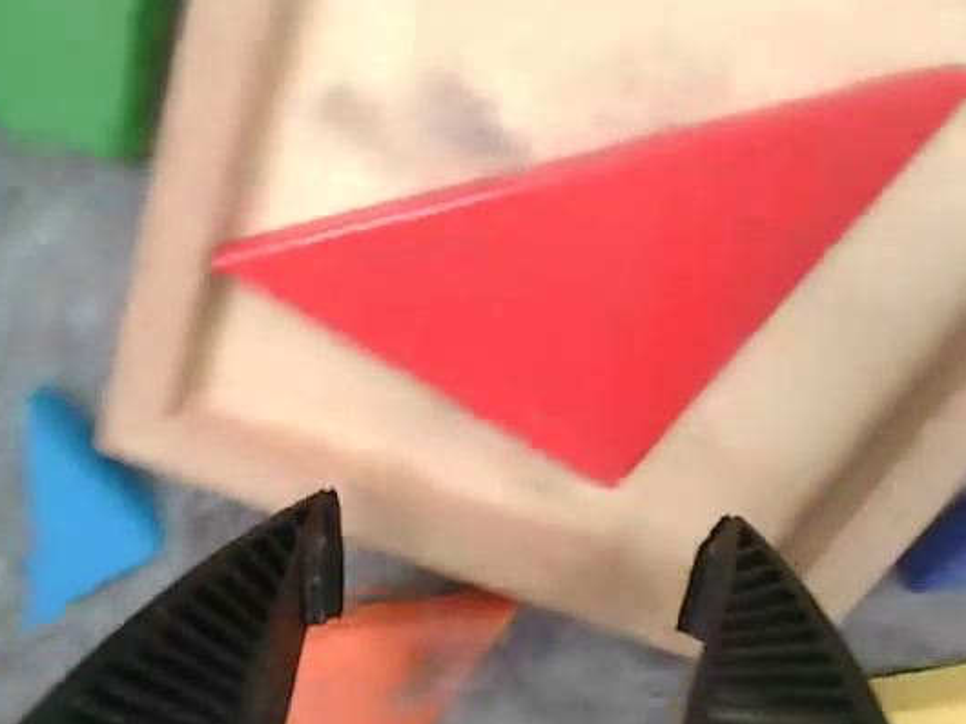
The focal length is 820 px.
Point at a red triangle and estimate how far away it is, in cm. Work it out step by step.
Position in the image: (604, 318)
Opposite edges: (587, 153), (658, 438)
Size in the image = sqrt((658 - 587)^2 + (438 - 153)^2) = 294 px
Physical size: about 4.5 cm
Distance = focal length * physical size / size in the image = 820 * 4.5 / 294 = 12.6 cm
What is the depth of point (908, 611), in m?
0.146
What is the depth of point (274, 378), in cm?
13.5
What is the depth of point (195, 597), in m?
0.101
